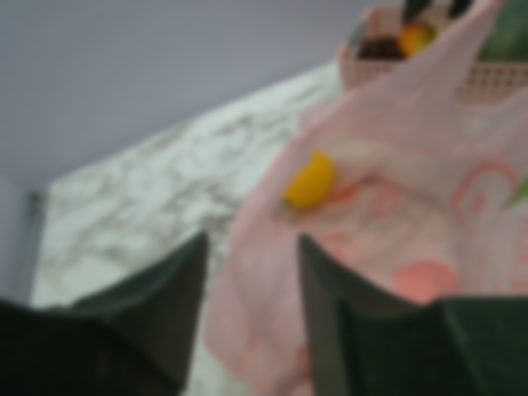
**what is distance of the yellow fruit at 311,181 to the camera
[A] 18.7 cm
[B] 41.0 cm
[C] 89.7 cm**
[B] 41.0 cm

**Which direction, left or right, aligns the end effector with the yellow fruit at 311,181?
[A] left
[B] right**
[B] right

